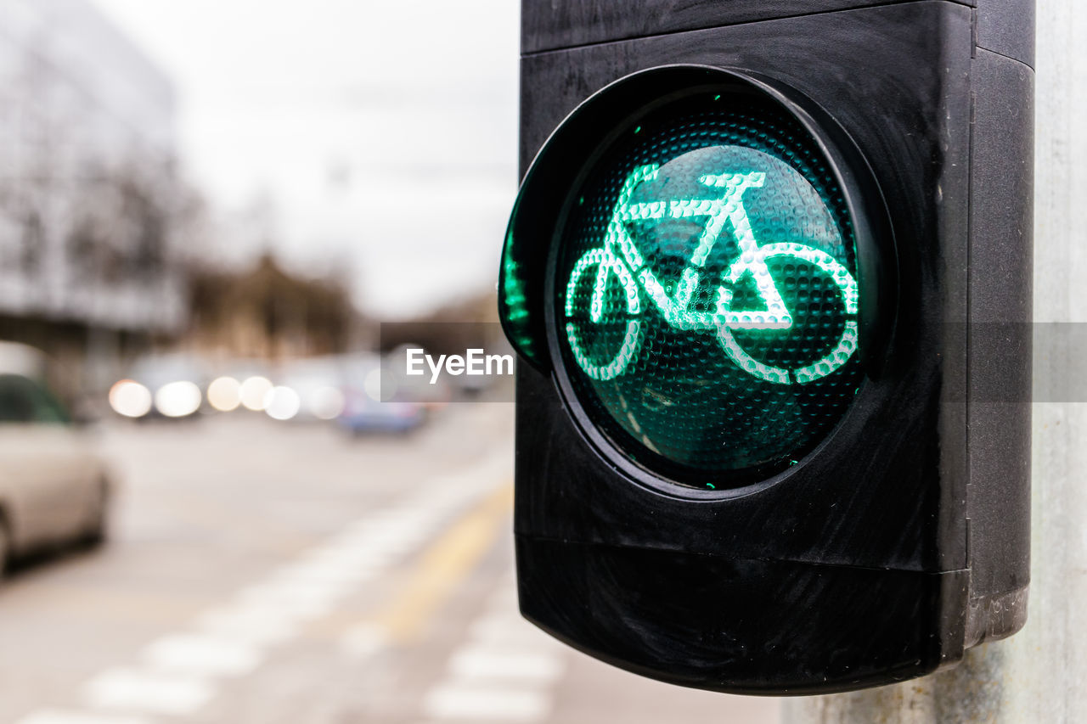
width of the green traffic light lens at pixel (711, 291) in scene:
20.0 cm
d(the green traffic light lens at pixel (711, 291), the illuminated bicycle symbol at pixel (689, 282)):
1.3 cm
camera-to-green traffic light lens at pixel (711, 291) distance:
94.9 cm
